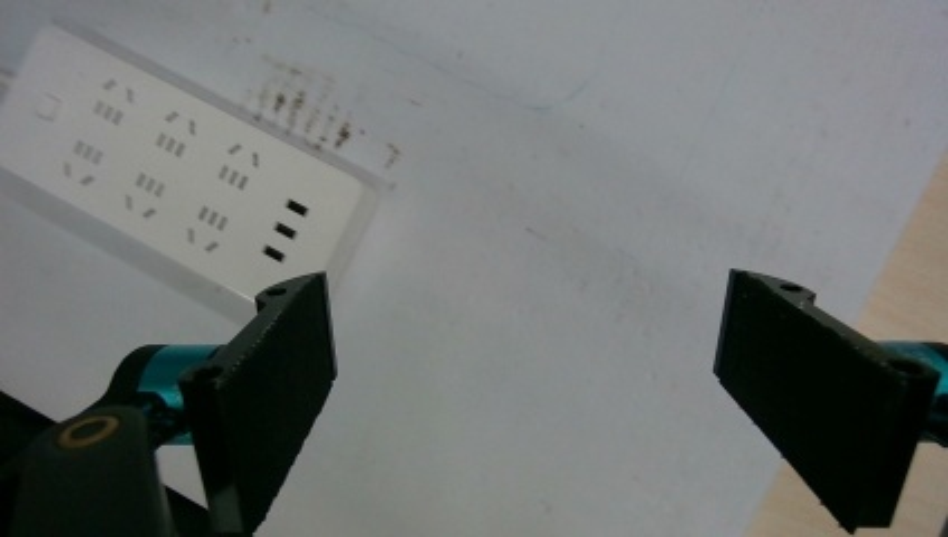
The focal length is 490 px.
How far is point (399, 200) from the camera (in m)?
0.287
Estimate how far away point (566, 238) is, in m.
0.279
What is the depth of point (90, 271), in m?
0.299
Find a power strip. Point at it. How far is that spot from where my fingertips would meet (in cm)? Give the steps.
Where the fingertips would meet: at (511, 296), depth ≈ 11.2 cm
Power strip: at (206, 186), depth ≈ 26.6 cm
Forward = object depth − fingertip depth = 26.6 − 11.2 = 15.4 cm
Right of the fingertips ≈ -15.5 cm
Down from the fingertips ≈ -5.1 cm
Straight-line distance = √(forward² + right² + down²) = √(15.4² + (-15.5)² + (-5.1)²) = 22.4 cm
